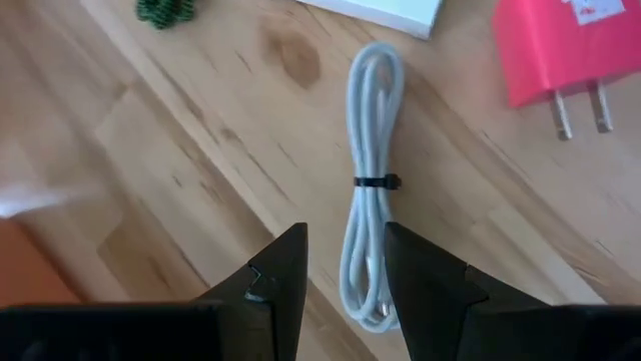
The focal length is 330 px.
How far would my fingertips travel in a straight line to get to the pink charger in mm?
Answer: About 91 mm.
